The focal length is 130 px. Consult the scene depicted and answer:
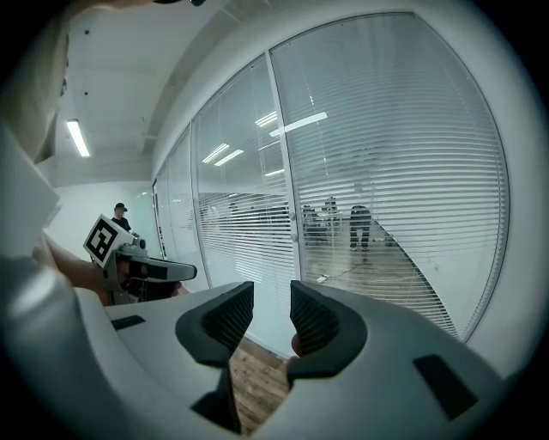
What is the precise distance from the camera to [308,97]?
0.49 metres

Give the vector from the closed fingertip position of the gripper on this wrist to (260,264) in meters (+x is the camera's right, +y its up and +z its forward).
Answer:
(-0.074, -0.240, 0.661)

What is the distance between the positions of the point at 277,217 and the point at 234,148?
560 mm

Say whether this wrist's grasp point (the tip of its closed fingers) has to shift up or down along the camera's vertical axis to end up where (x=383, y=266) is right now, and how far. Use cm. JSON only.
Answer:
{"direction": "down", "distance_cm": 14.4}

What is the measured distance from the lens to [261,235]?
2.414ft

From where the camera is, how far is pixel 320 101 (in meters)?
0.46

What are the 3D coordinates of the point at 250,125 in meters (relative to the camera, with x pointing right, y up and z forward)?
(-0.145, 0.560, 0.702)

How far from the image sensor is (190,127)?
1181 millimetres

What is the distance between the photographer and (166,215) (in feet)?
6.66

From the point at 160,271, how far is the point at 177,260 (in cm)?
252.1

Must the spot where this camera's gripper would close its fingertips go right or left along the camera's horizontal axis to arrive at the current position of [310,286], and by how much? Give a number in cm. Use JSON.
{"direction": "right", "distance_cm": 3.7}

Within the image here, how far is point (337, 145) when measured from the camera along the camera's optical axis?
46.0 centimetres

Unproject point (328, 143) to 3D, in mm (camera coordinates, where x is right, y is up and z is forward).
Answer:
(229, 305, 481)

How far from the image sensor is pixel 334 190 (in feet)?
1.62

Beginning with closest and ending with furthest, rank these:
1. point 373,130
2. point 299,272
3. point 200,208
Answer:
point 373,130
point 299,272
point 200,208

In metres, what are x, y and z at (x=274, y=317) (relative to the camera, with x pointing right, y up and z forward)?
(0.009, -0.694, 0.762)

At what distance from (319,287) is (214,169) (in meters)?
1.07

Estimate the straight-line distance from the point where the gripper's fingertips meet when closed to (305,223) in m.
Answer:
0.50

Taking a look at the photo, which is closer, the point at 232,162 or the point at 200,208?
the point at 232,162

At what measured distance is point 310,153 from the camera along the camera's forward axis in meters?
0.53

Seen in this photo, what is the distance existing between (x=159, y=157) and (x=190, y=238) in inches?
98.81

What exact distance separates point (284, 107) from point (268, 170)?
1.155ft

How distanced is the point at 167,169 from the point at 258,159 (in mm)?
2138

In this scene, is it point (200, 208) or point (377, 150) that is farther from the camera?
point (200, 208)

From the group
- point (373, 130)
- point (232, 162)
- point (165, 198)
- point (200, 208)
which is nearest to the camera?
point (373, 130)

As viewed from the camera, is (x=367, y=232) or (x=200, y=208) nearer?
(x=367, y=232)

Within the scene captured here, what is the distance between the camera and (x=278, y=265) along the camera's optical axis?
0.69 m
